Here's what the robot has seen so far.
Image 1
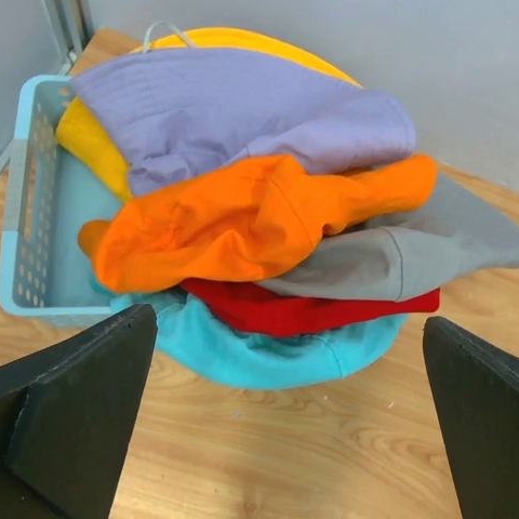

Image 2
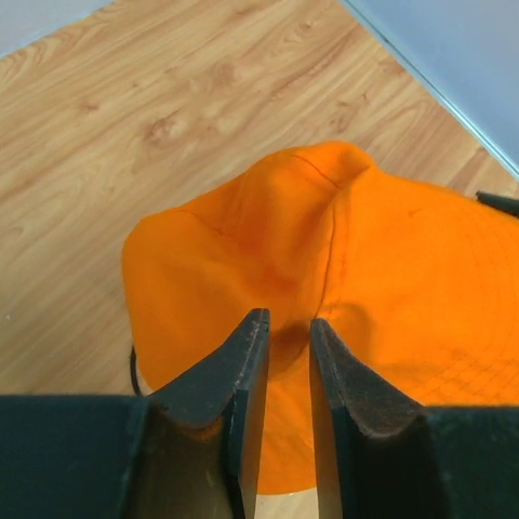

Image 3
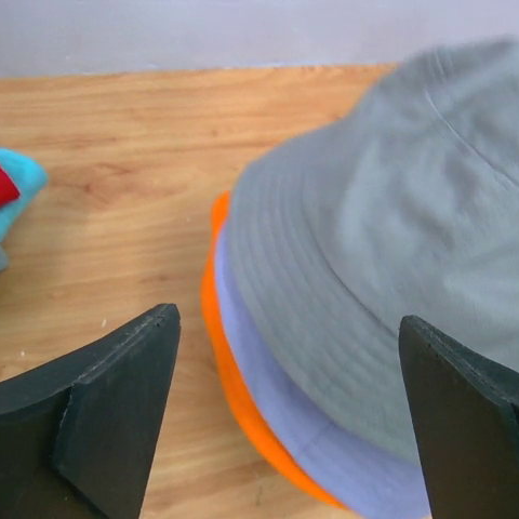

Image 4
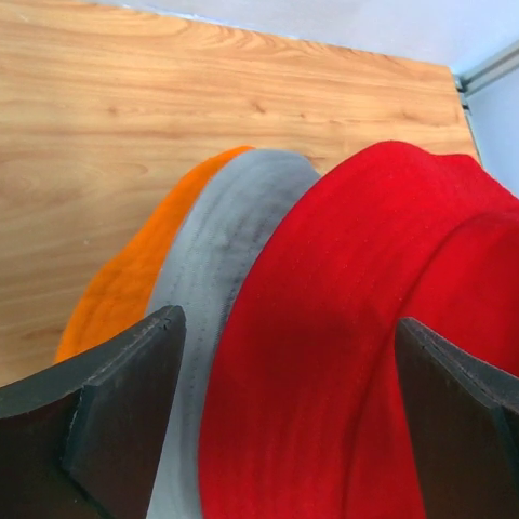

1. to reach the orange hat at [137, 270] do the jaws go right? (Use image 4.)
no
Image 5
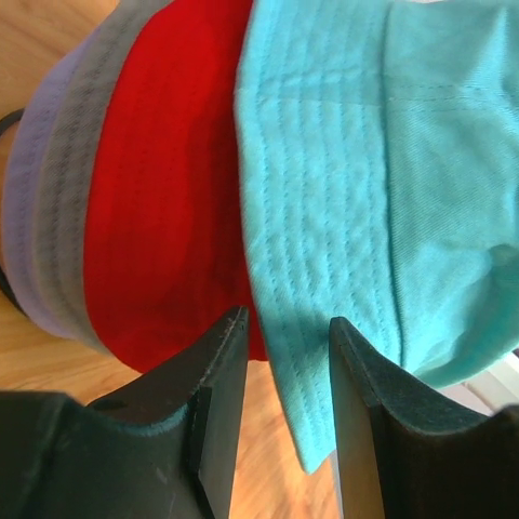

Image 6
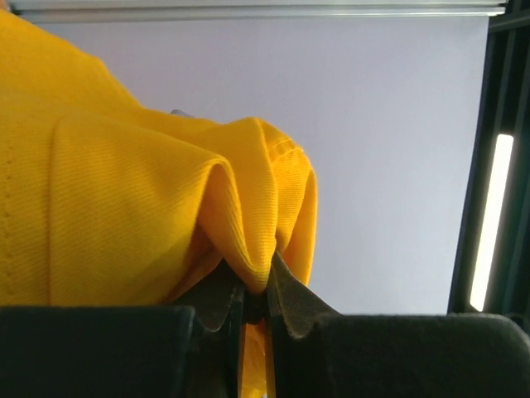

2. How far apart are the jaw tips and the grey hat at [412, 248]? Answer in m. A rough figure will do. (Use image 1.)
0.18
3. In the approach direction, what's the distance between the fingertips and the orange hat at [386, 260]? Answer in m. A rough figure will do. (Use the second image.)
0.03
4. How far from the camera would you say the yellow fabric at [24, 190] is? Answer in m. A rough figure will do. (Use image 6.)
0.09
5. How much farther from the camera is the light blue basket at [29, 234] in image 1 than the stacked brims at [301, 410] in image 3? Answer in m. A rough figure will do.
0.13
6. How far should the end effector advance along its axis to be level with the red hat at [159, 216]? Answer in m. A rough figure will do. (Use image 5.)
0.02
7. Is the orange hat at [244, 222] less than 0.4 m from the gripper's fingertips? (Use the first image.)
yes
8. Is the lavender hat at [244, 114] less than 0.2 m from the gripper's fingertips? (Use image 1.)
no
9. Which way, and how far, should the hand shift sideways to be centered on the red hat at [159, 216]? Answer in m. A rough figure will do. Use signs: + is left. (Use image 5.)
0.04
